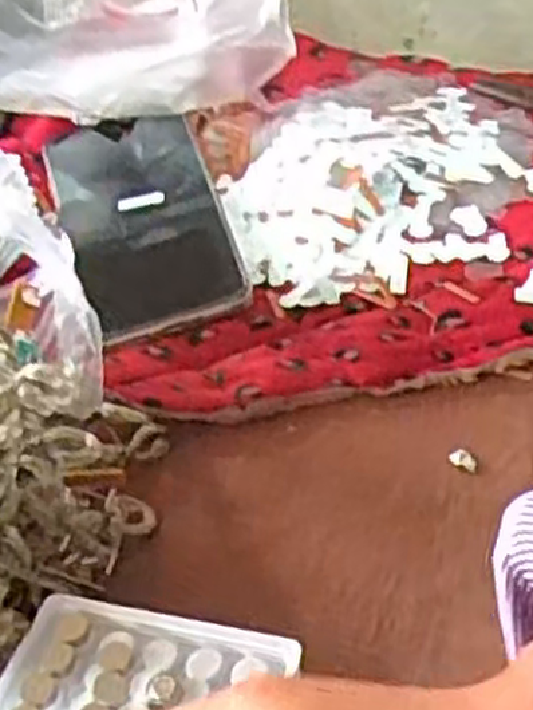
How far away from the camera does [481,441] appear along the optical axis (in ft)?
1.40

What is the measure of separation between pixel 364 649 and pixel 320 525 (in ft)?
0.19

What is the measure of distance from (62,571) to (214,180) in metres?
0.26

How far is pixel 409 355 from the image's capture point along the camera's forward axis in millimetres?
458

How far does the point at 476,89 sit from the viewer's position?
2.003 feet

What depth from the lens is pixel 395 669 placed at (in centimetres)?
36.2

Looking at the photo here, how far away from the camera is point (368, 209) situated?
53.1cm

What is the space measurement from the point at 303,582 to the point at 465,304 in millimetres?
158

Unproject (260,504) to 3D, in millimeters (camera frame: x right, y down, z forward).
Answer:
(-2, 60, 422)

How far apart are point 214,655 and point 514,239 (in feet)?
0.87

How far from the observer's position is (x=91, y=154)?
2.067ft

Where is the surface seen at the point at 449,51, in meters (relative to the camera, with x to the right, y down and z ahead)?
(0.104, -0.167, 0.629)

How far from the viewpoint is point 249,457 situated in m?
0.44

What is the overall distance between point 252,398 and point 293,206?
0.12 metres

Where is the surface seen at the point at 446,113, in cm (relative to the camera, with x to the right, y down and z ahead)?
(9.6, -12.5, 58.4)

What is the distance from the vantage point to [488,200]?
0.53m

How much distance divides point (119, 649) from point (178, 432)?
124 mm

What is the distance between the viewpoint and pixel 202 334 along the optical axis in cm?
48.6
